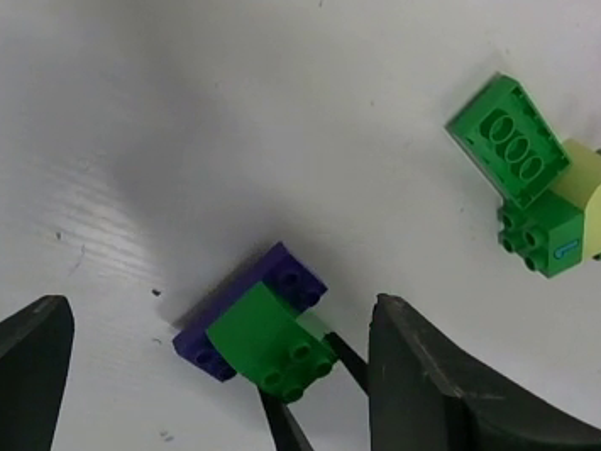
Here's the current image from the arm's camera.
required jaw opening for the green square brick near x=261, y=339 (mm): 30
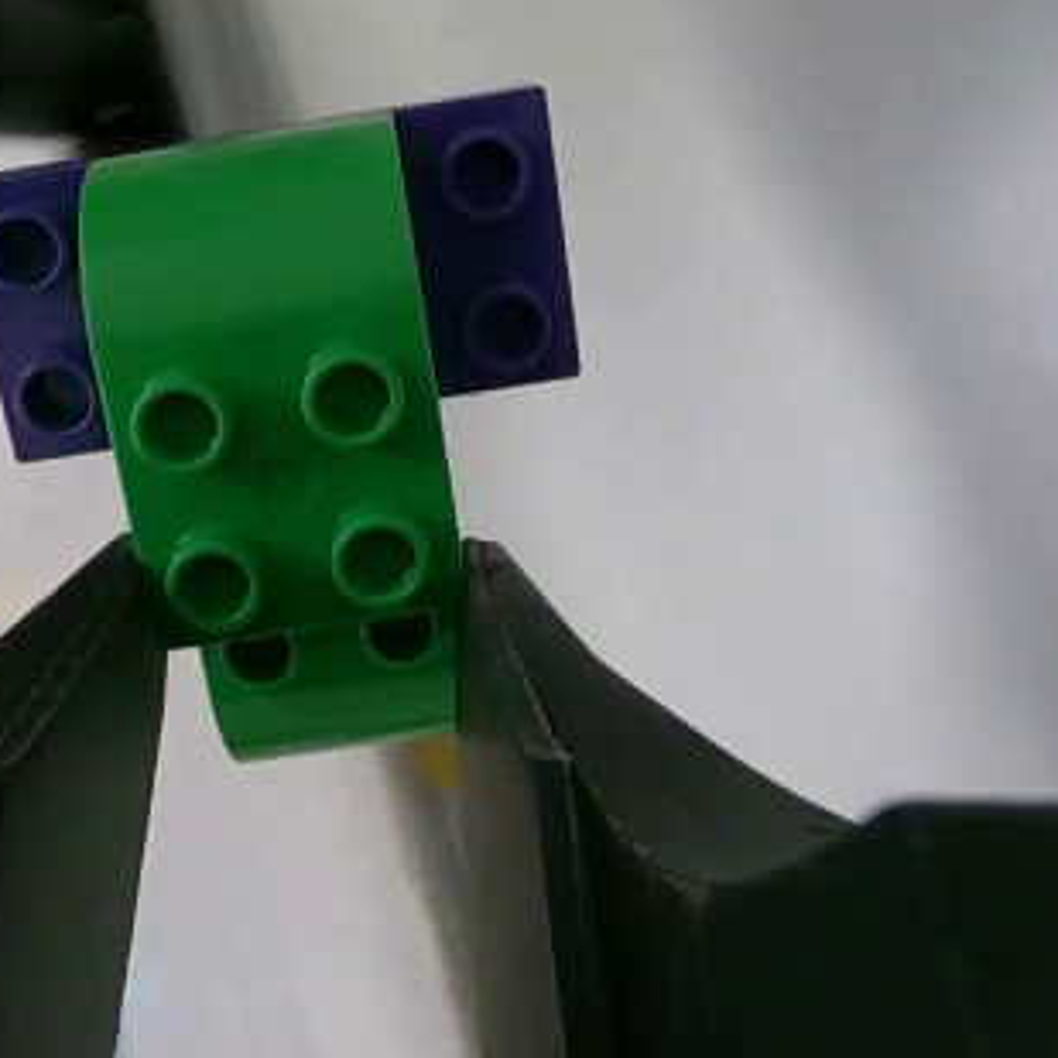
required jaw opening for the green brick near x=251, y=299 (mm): 31
